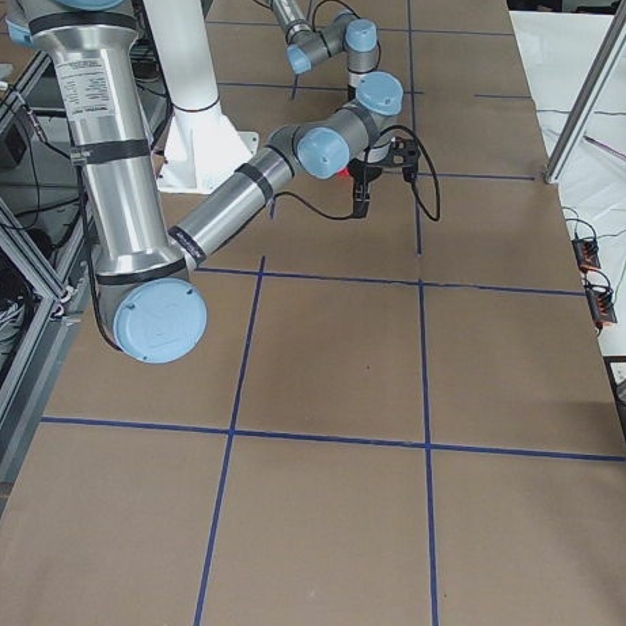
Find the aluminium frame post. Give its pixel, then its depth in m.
(614, 56), 1.115 m
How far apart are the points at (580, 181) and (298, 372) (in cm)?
114.8
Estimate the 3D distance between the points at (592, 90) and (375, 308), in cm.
73.8
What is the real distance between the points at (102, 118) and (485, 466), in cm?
88.9
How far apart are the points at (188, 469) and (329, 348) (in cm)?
38.9
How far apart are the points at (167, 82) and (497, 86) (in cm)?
111.4
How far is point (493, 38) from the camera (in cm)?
191.1
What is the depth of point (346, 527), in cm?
92.4
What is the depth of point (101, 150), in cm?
58.8
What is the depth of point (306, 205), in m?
1.398
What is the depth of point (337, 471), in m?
0.981
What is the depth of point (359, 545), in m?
0.907
